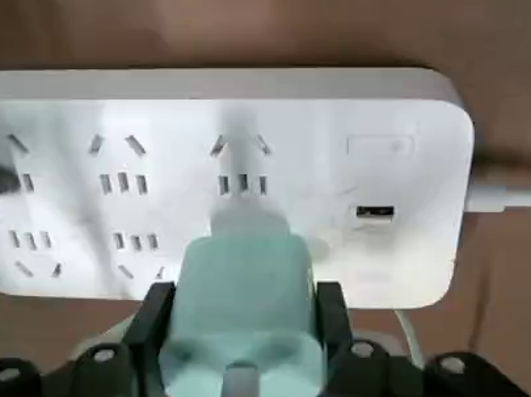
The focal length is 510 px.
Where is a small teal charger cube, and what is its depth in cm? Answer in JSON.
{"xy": [244, 311], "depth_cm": 13.1}
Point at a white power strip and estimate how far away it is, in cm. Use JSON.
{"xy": [127, 157], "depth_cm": 16.7}
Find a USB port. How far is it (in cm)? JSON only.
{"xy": [367, 212], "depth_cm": 17.0}
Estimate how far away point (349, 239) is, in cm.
17.6
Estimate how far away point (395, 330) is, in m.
0.236
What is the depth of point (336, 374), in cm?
9.8
